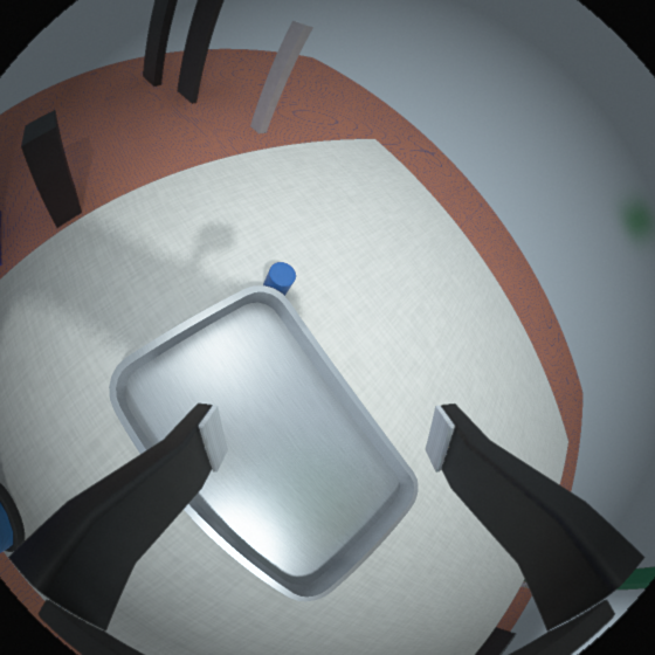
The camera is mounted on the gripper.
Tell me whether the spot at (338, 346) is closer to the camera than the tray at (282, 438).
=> Nope
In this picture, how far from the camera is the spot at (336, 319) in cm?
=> The depth is 31.7cm.
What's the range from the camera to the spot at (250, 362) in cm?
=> The camera is 25.2cm from the spot at (250, 362).
